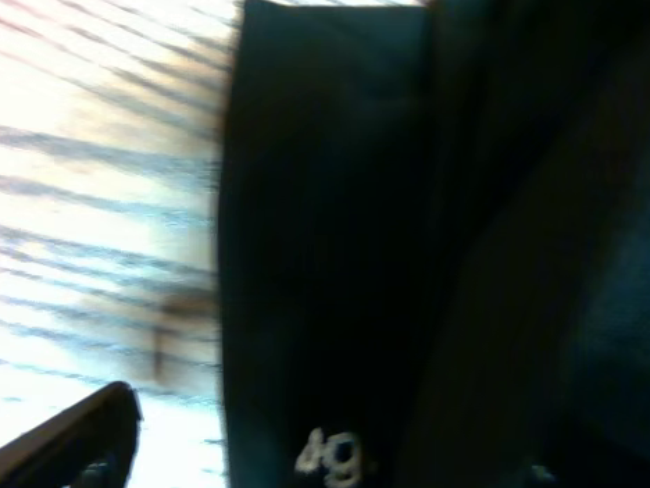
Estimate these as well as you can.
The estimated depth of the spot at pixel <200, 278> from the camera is 10.4 centimetres.
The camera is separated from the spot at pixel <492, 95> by 10.0 centimetres.
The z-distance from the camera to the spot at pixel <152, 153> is 9.8 centimetres.
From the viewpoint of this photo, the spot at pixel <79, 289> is 10.1 centimetres away.
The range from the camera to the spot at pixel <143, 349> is 10.5 centimetres.
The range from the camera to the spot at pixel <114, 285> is 10.2 centimetres.
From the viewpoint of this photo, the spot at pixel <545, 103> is 9.8 centimetres away.
